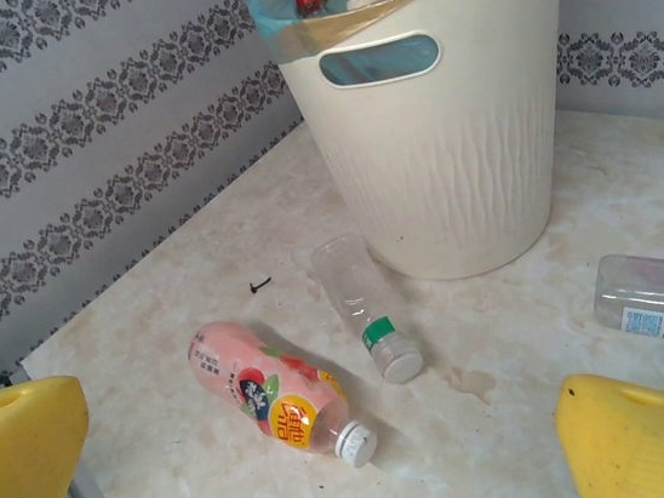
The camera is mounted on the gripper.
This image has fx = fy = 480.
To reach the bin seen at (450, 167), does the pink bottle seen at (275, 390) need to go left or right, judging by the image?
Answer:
Right
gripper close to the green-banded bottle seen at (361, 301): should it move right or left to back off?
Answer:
Left
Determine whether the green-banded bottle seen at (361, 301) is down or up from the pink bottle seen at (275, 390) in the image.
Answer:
Up
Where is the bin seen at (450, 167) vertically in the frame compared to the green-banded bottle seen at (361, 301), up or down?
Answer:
Up
